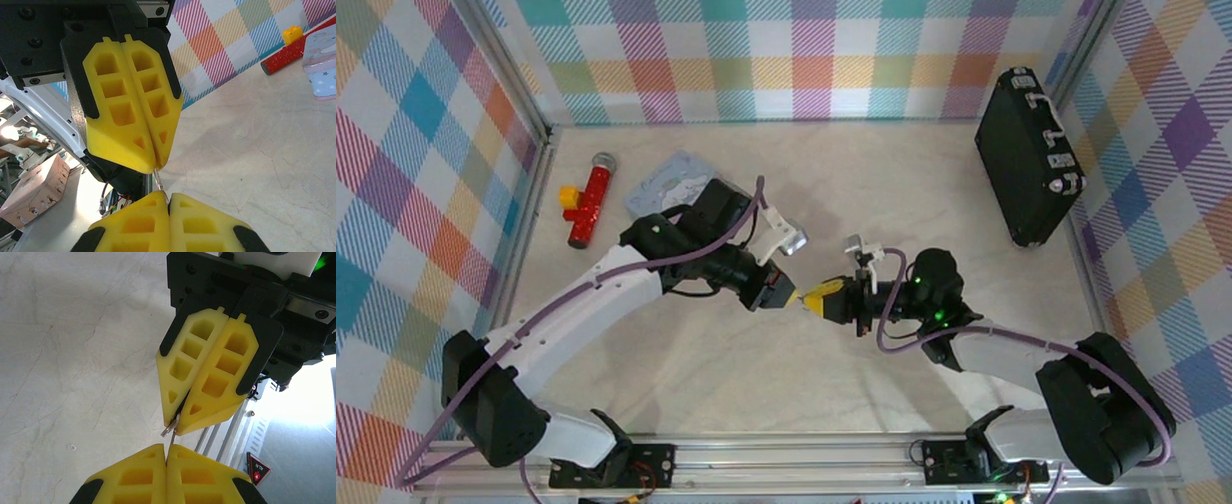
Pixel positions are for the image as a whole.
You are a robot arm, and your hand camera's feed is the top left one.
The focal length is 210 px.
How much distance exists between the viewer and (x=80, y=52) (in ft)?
0.291

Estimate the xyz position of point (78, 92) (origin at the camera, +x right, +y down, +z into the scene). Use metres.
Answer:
(-0.036, -0.014, 0.086)

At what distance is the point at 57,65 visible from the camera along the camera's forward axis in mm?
120

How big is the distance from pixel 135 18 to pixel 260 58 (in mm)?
700

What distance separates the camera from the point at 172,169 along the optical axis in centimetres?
46.1

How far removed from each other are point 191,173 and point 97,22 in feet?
1.153

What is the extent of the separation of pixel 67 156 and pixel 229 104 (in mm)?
870

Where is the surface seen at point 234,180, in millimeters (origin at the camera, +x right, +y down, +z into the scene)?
(113, 87, 338)

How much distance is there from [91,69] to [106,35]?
0.85 inches

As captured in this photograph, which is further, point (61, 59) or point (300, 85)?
point (300, 85)

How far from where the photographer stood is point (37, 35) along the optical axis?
3.82 inches

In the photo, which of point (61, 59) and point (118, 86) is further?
point (61, 59)

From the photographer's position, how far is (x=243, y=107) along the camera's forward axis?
48.0 cm

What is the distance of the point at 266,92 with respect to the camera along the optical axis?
47.2 cm

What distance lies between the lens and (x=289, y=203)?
0.258 meters

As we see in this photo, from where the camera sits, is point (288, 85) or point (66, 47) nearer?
point (66, 47)

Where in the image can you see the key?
(157,177)

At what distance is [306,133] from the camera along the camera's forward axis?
0.324 m
